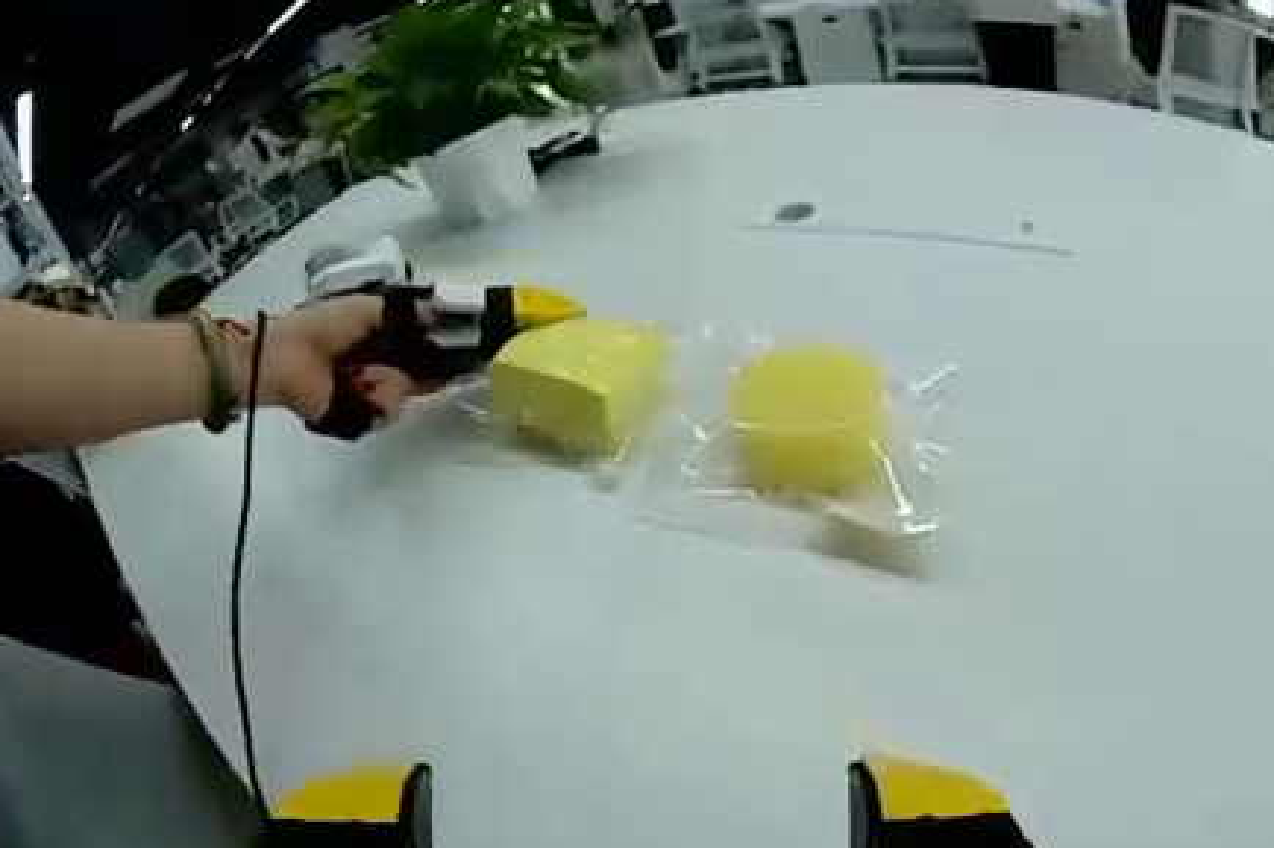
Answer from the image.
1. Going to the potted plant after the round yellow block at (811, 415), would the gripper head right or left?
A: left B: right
A
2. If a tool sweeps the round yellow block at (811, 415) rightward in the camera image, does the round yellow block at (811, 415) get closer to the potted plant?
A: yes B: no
B
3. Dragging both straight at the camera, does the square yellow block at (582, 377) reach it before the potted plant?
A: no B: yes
B
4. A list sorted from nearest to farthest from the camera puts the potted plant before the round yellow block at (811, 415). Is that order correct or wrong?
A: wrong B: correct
A
